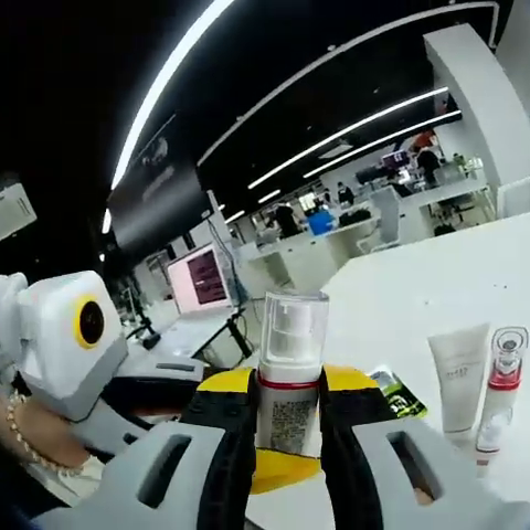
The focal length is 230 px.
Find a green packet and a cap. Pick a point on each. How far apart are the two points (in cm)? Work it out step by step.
Green packet: pixel (405, 403), depth ~ 29.4 cm
Cap: pixel (295, 317), depth ~ 9.5 cm
Offset in the image plane ~ 27.2 cm
Depth offset = 29.4 - 9.5 = 19.9 cm
Total distance = sqrt(offset in the image plane**2 + depth offset**2) = sqrt(27.2**2 + 19.9**2) = 33.7 cm
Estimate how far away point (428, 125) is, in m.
4.001
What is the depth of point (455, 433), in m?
0.173
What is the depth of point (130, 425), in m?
0.079
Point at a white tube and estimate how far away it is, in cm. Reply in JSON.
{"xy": [459, 350], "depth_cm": 15.8}
